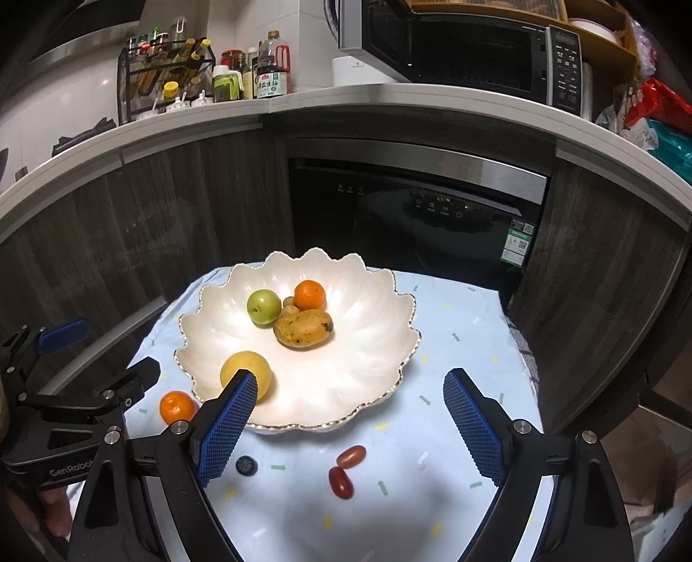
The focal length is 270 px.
What is the true 3D distance from the spot at pixel 316,298 to the spot at pixel 316,302?
I get 0.2 in.

At what distance from the camera does the spot at pixel 316,298 appear?
Maybe 14.3 in.

What's the depth of the spot at pixel 296,288 in this frame?
Close to 14.5 in.

Which one is farther, camera-wise: the spot at pixel 365,419 or the spot at pixel 512,477?
That would be the spot at pixel 365,419.

depth from camera for the spot at pixel 408,352
10.2 in, roughly.

distance from camera to the spot at pixel 253,242?
Depth: 27.0 in.

